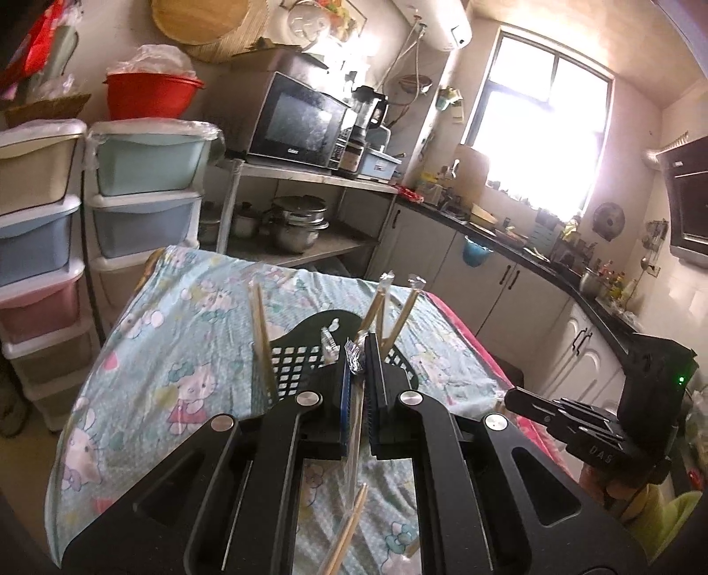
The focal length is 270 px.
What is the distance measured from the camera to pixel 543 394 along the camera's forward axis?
102.7 centimetres

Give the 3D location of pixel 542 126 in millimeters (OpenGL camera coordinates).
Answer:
(1506, 1236, -1511)

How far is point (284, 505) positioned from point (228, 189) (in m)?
0.743

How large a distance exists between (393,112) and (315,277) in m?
1.564

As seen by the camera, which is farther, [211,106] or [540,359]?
[540,359]

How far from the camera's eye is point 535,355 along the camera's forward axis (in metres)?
1.365

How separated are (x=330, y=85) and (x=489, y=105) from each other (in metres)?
1.406

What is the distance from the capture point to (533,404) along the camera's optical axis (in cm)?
15.4

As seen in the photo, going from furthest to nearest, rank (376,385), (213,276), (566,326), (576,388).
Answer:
(566,326) → (576,388) → (213,276) → (376,385)

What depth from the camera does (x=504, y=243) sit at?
4.774ft

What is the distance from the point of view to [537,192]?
165.7 centimetres

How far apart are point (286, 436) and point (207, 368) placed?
334mm

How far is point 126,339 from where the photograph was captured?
28.9 cm

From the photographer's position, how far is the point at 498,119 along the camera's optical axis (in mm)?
1682

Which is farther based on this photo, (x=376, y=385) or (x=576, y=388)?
(x=576, y=388)

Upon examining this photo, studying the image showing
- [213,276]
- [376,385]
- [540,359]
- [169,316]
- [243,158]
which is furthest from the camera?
[540,359]

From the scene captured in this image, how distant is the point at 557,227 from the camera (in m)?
1.584

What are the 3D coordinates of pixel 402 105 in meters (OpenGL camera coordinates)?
(0.339, 1.222, -1.588)

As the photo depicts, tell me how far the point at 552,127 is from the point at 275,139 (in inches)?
83.83

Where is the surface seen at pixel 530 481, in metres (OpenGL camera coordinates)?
(0.046, -0.052, -0.045)

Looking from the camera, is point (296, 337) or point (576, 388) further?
point (576, 388)

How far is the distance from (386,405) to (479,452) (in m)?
0.033

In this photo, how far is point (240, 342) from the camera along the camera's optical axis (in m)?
0.400
